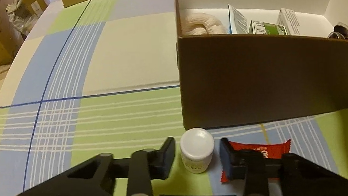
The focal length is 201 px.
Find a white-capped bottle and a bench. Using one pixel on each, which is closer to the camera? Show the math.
White-capped bottle: at (196, 150), depth: about 14.9 cm
Bench: at (97, 110), depth: about 22.0 cm
Depths: 14.9 < 22.0
Closer to the camera: white-capped bottle
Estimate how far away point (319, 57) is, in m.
0.135
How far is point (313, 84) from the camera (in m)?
0.164
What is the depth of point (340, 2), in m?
0.310
